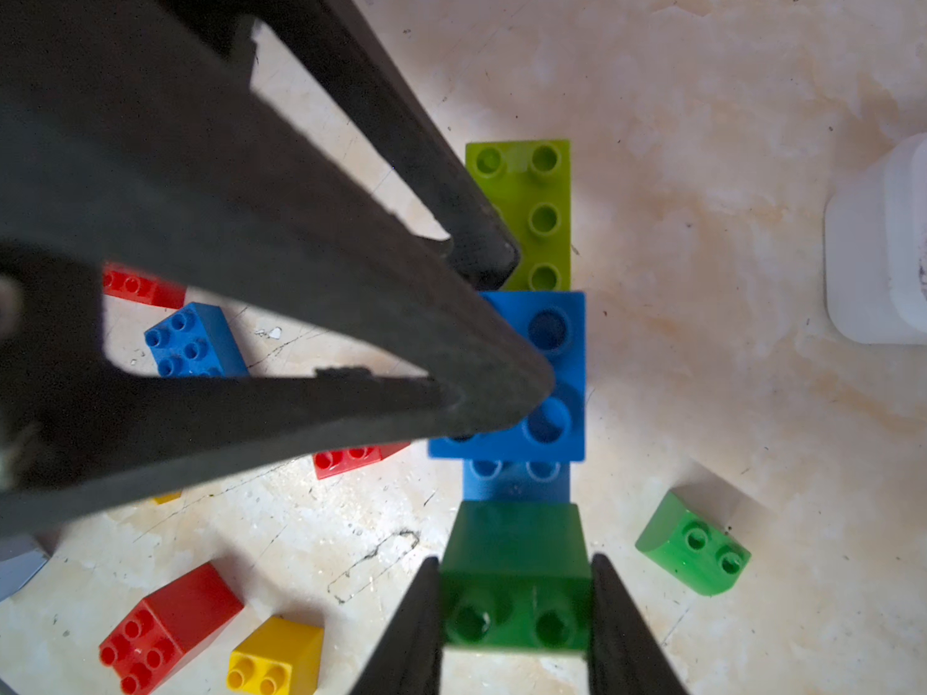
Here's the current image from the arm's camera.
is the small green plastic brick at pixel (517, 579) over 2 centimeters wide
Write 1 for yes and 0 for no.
1
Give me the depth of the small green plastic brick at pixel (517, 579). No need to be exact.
9 centimeters.
